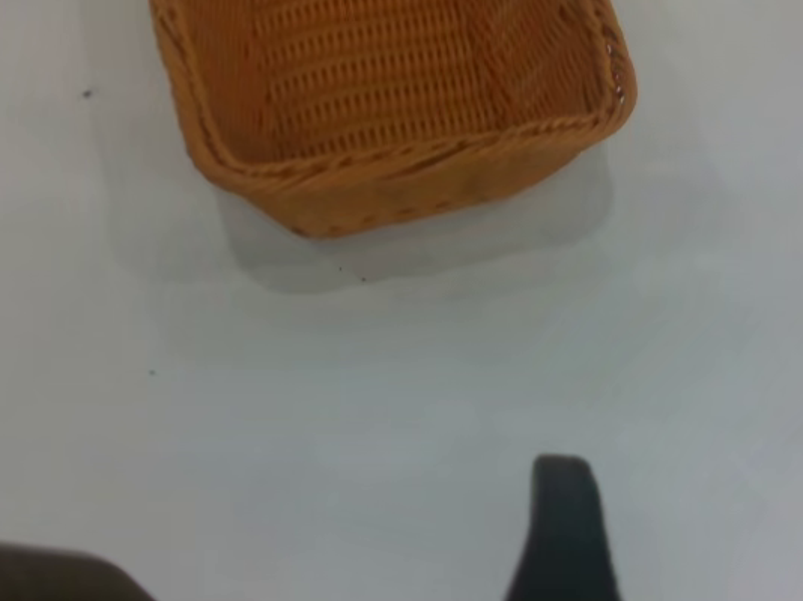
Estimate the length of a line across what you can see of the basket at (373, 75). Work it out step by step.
Physical span ≈ 19.6 cm
Edges: (172, 81), (633, 81)
Span in the image = 633 - 172 = 461 px
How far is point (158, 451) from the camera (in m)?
0.417
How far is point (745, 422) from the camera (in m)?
0.434
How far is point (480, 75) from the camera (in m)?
0.501
